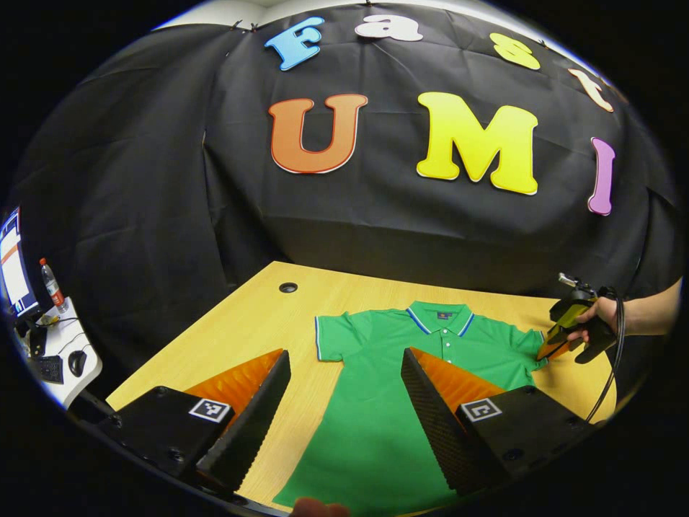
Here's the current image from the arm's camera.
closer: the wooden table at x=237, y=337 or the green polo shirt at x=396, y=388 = the green polo shirt
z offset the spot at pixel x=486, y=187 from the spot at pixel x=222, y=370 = 16.4 cm
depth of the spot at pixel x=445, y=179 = 50.9 cm
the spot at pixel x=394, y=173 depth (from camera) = 54.3 cm
